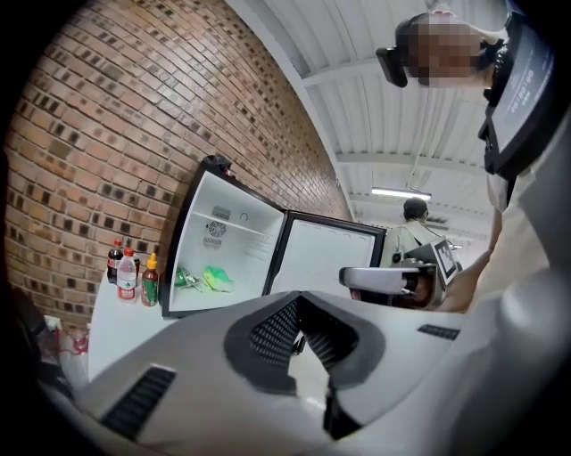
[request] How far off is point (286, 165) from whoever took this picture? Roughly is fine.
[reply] 113 centimeters
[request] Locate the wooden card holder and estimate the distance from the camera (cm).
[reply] not in frame
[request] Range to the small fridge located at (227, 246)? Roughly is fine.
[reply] 60 centimeters
